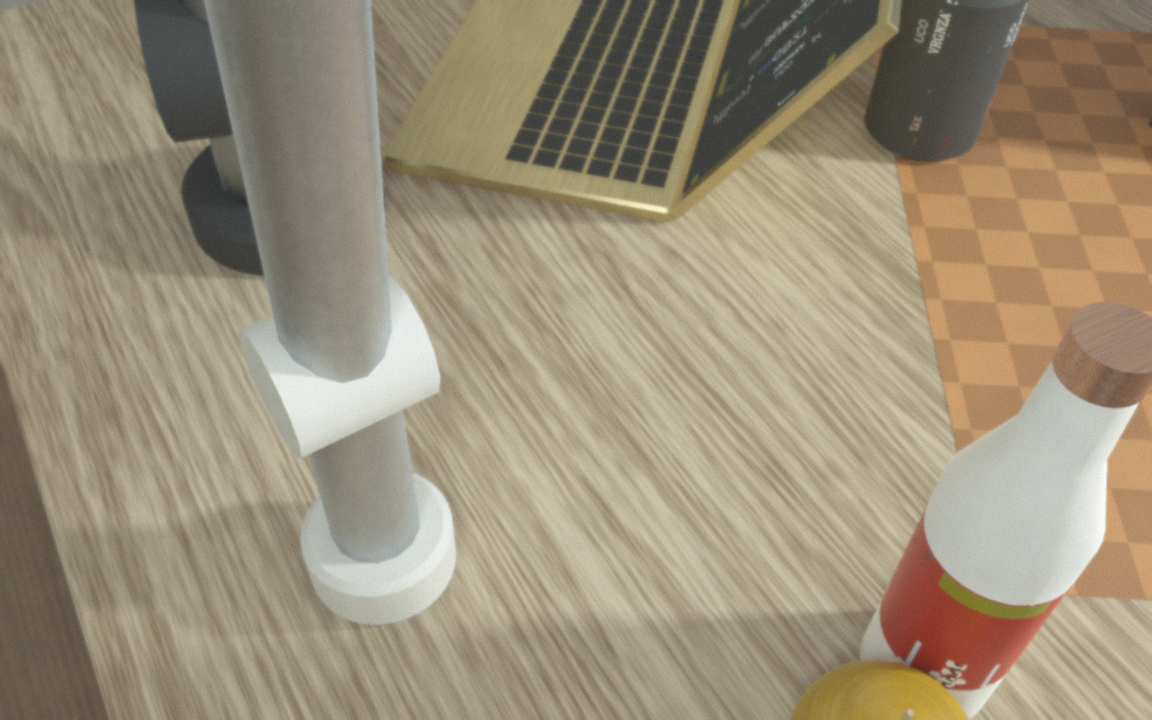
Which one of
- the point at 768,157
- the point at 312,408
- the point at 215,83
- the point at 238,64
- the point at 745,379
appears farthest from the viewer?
the point at 768,157

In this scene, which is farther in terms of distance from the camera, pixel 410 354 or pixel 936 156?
pixel 936 156

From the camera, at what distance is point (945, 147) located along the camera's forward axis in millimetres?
740

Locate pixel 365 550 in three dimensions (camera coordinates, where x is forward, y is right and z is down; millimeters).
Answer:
(488, -96, 87)

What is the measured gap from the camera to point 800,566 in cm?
53.9

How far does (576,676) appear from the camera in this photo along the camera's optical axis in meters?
0.498

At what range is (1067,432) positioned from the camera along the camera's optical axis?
34.8 cm

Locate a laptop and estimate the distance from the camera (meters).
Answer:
[627,94], 0.781 meters

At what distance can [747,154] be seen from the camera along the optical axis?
65.0 centimetres

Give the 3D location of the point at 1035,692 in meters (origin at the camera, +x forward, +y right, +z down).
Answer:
(0.498, 0.214, 0.155)

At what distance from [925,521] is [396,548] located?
234 mm

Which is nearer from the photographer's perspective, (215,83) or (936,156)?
(215,83)

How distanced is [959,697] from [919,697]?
0.051 meters

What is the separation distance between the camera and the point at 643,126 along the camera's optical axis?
75.7 centimetres

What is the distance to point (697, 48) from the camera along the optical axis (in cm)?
82.5

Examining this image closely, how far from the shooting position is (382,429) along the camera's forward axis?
0.431 meters

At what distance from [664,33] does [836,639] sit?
1.676 ft

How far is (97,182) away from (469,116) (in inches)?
10.11
